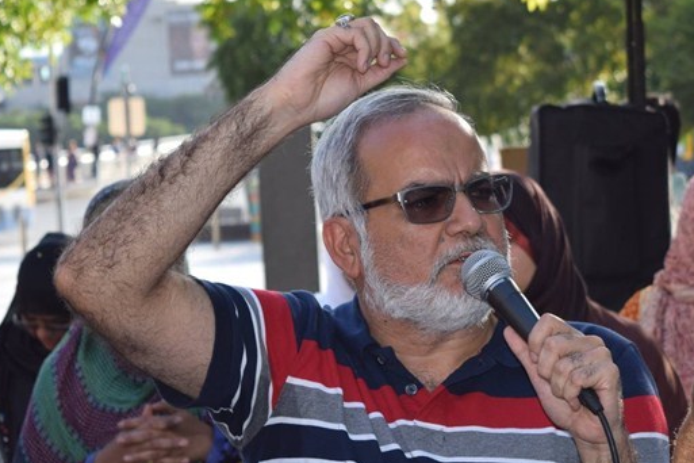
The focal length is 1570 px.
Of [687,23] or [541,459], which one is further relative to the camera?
[687,23]

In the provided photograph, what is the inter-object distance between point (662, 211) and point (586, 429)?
203 inches

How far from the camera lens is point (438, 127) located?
2.95 meters

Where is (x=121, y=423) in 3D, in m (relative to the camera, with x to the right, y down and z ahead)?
(-0.53, 0.45, 3.73)

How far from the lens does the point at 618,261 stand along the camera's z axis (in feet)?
24.3

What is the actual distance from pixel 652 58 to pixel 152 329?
47.7 m

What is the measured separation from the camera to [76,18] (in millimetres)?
18926

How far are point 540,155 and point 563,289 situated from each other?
296 cm

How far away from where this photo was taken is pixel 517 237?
4495mm

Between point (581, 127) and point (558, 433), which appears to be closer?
point (558, 433)

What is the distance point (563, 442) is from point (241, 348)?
580 millimetres

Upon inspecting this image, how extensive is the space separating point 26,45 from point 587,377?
50.2ft

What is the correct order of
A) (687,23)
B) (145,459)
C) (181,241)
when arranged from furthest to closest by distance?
(687,23) > (145,459) > (181,241)

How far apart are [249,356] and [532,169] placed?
497cm

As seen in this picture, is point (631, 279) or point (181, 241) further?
point (631, 279)

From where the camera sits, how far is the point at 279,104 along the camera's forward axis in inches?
110

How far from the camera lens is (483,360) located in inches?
111

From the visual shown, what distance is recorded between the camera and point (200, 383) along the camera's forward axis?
2.71 m

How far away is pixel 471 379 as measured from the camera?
2815mm

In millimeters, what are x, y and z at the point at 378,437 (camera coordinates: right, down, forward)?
(55, 362, 2750)

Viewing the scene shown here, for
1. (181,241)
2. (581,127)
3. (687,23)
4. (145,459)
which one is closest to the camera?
(181,241)

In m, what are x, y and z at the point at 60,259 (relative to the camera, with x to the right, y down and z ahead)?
(-0.50, 0.05, 2.78)

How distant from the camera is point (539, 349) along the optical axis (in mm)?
2379
